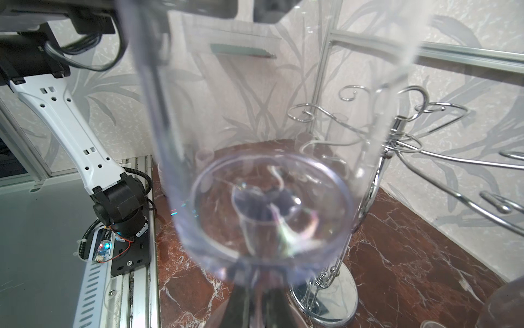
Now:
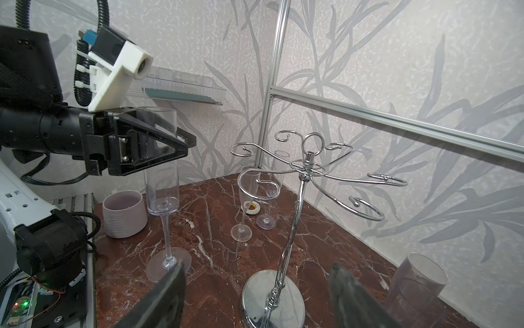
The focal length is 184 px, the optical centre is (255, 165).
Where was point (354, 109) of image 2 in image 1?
[457, 52]
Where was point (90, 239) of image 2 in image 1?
[150, 198]
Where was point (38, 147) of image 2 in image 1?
moved
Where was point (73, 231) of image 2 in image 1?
[134, 194]
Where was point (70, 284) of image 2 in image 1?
[136, 235]
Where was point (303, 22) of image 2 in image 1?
out of view
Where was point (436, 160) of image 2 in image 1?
out of view
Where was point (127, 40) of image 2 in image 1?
out of view
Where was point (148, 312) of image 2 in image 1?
on the gripper
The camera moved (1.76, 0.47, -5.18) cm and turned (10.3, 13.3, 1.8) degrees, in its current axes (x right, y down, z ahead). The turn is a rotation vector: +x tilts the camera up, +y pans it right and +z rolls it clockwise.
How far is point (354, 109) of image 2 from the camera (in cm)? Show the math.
Match in image 1: (457, 52)
Lens distortion: small, but non-square pixels can throw off triangulation
Depth by eye ≈ 61.6 cm
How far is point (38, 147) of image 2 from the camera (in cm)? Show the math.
Match in image 1: it moved, so can't triangulate
Depth by eye ≈ 21.3 cm
